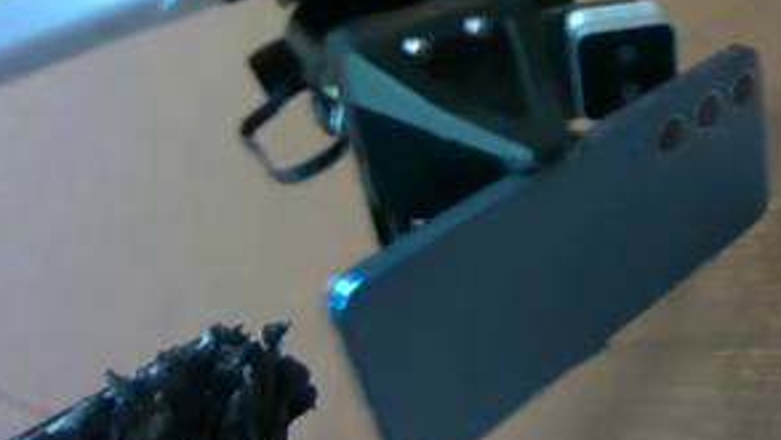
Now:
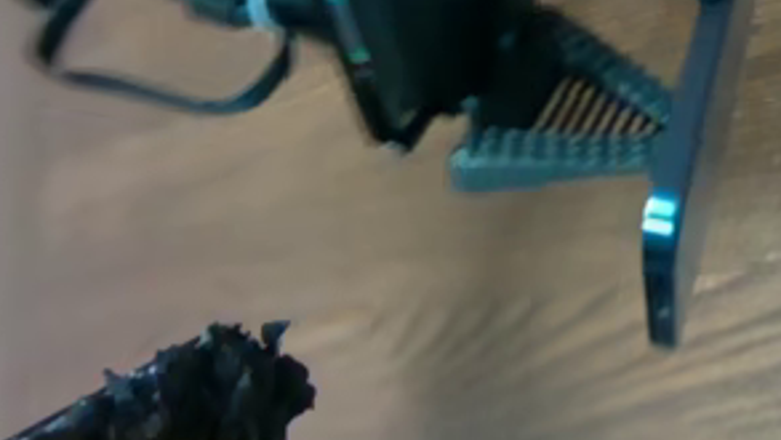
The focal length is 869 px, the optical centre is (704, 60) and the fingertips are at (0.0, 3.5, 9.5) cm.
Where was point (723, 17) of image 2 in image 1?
[532, 188]
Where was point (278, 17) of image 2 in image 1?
[342, 131]
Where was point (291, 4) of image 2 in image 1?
[345, 121]
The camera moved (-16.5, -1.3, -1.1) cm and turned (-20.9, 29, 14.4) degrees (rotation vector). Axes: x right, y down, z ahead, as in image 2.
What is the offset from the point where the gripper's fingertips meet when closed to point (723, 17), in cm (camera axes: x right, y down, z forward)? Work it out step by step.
Match in image 1: (532, 188)
Lens distortion: small
Corrected for the turn = (532, 188) rotated by (20.9, -29, -14.4) degrees = (-24, -28)
Disparity in x = -24 - 723 = -747 px
Pixels from centre = -24 - 704 = -728 px
Depth = (focal length × move right - pixels from centre × move ahead) / disparity = (869 × (-16.5) - (-728) × (-1.1)) / (-747) = (-14338.5 - 800.8) / (-747) = -15139.3 / (-747) = 20.3 cm
Right of the camera = (x - centre x) × depth / focal length = (723 - 704) × 20.3 / 869 = 0.4 cm
Down from the camera = (y - centre y) × depth / focal length = (17 - 60) × 20.3 / 869 = -1.0 cm
From the fingertips = (right, down, depth) - fingertips = (0.4, -1.0, 20.3) - (0.0, 3.5, 9.5) = (0.4, -4.5, 10.8) cm
Between the fingers? no
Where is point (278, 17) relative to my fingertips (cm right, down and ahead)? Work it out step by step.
Match in image 1: (342, 131)
Lens distortion: small
Corrected for the turn = (342, 131) rotated by (20.9, -29, -14.4) degrees = (-406, -29)
Disparity in x = -406 - 278 = -684 px
Pixels from centre = -406 - 704 = -1110 px
Depth = (focal length × move right - pixels from centre × move ahead) / disparity = (869 × (-16.5) - (-1110) × (-1.1)) / (-684) = (-14338.5 - 1221) / (-684) = -15559.5 / (-684) = 22.7 cm
Right of the camera = (x - centre x) × depth / focal length = (278 - 704) × 22.7 / 869 = -11.1 cm
Down from the camera = (y - centre y) × depth / focal length = (17 - 60) × 22.7 / 869 = -1.1 cm
From the fingertips = (right, down, depth) - fingertips = (-11.1, -1.1, 22.7) - (0.0, 3.5, 9.5) = (-11.1, -4.6, 13.2) cm
Between the fingers? no
